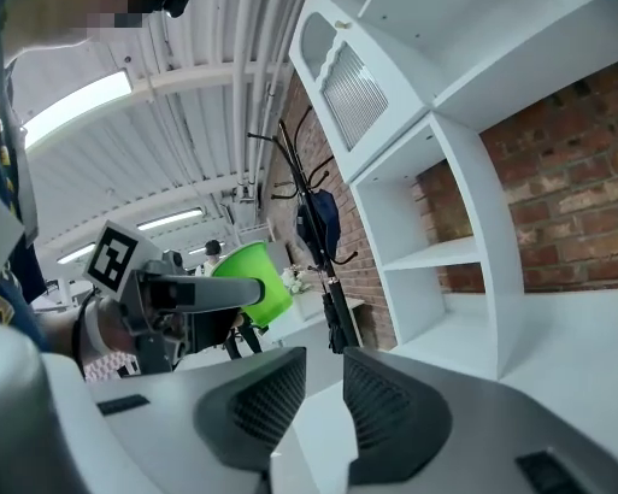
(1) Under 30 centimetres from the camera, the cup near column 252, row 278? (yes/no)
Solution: Yes.
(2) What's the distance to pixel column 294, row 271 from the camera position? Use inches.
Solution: Approximately 42.6 inches.
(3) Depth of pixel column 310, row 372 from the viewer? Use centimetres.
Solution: Approximately 91.7 centimetres.
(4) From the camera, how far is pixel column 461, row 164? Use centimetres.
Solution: Approximately 22.2 centimetres.
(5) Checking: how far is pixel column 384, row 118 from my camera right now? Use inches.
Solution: Approximately 11.9 inches.
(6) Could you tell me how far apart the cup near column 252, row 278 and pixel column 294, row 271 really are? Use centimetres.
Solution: Approximately 92.5 centimetres.
